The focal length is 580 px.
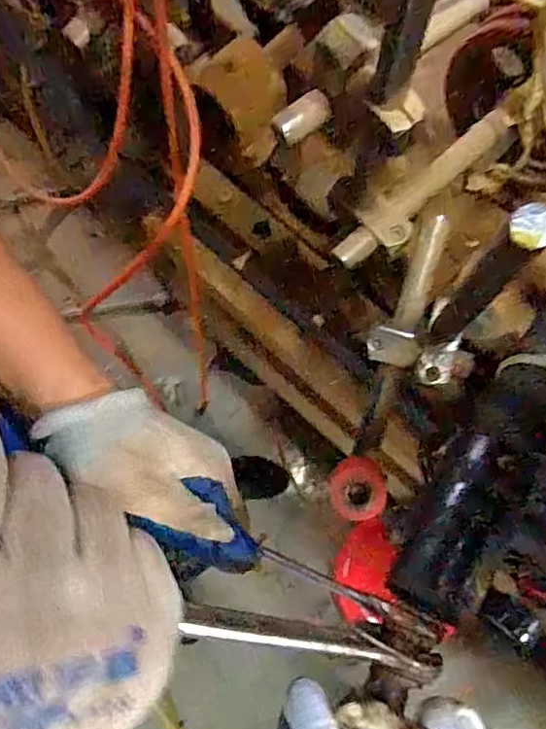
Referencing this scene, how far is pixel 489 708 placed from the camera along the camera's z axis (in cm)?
124.3

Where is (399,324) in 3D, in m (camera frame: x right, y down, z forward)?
(0.116, -0.035, 0.534)

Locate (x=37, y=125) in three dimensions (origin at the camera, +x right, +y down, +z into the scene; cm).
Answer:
(-32.4, -32.5, 83.9)

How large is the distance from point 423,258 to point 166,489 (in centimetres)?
33.1

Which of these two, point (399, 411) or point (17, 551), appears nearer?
point (17, 551)

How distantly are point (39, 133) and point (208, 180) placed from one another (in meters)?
0.283

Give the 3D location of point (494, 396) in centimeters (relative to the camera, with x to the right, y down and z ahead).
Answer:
(19.7, 2.9, 51.5)

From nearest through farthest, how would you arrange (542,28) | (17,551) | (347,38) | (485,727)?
1. (17,551)
2. (347,38)
3. (542,28)
4. (485,727)

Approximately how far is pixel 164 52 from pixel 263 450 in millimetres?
969

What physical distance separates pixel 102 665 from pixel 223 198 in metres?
0.681

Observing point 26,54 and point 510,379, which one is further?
point 26,54

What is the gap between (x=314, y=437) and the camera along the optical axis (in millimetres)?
1377

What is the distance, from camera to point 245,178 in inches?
29.44

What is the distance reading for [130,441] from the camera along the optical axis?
300 millimetres

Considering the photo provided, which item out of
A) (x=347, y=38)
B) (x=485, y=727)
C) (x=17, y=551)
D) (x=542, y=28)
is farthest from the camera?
(x=485, y=727)

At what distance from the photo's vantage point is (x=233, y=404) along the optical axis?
141.8 centimetres

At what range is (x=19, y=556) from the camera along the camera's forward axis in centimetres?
14.9

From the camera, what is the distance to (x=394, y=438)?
1.776 feet

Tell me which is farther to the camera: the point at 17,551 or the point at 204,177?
the point at 204,177

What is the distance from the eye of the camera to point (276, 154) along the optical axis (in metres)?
0.720

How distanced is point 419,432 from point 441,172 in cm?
23.5

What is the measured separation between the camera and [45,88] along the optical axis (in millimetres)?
791

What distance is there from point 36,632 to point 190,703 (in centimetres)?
129.0
